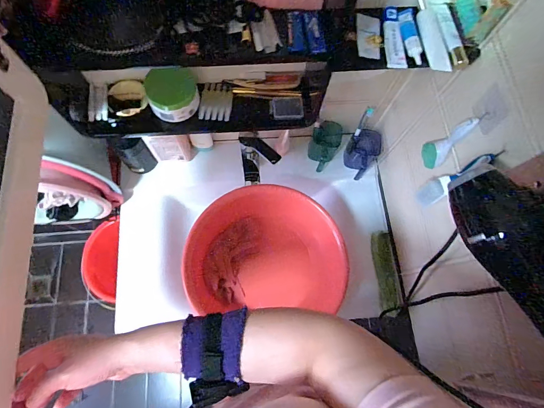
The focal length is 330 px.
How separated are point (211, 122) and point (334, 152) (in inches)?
15.18

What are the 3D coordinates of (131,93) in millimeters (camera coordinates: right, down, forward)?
(-281, -221, 644)

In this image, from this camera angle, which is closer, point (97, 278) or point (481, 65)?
point (481, 65)

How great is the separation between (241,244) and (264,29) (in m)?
0.502

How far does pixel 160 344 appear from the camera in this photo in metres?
0.359

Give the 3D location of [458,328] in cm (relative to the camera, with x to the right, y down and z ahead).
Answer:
(34.9, 23.4, 62.4)

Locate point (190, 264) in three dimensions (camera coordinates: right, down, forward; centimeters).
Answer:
(-18.3, 13.6, 72.7)

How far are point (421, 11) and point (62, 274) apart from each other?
195.1 centimetres

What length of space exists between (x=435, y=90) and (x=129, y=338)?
671 millimetres

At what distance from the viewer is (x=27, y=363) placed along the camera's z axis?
37.6 centimetres

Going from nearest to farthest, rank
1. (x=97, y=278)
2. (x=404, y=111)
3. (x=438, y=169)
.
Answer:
(x=438, y=169)
(x=404, y=111)
(x=97, y=278)

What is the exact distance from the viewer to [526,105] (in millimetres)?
449

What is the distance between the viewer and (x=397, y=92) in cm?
77.8

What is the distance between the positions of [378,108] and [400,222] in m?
0.295

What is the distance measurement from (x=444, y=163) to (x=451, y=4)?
260 mm

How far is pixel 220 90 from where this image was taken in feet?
2.161

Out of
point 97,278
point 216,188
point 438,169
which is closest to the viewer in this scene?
point 438,169

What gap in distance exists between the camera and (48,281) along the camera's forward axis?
1691mm

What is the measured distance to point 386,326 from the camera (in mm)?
784

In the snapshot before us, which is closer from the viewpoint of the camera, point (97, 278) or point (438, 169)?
point (438, 169)

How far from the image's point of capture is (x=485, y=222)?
0.403 m

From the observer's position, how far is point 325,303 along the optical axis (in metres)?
0.793
